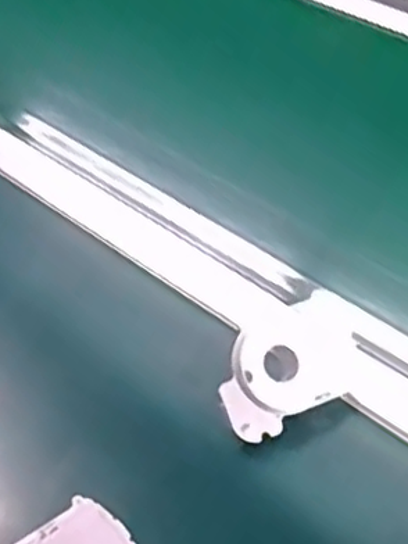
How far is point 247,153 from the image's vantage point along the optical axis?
1.845 m

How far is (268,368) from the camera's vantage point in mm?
532

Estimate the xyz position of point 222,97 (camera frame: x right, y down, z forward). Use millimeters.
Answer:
(39, -345, 1768)

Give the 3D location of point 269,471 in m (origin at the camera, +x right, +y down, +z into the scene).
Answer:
(0.040, 0.121, 0.499)

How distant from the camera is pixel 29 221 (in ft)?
2.250

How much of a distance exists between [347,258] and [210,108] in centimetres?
47.5

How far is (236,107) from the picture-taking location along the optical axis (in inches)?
70.44

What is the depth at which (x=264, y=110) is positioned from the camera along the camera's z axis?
71.12 inches

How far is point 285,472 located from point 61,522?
0.142 metres

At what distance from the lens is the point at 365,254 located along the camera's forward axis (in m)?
1.964

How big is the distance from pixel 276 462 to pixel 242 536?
2.12 inches

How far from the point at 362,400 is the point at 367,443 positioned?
3.1 centimetres

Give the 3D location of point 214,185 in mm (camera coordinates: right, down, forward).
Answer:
(23, -182, 1864)

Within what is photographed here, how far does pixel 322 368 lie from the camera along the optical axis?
0.534 m

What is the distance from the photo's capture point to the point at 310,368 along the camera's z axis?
533 mm

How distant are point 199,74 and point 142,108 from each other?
0.132 m

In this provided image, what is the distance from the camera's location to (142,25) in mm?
1580
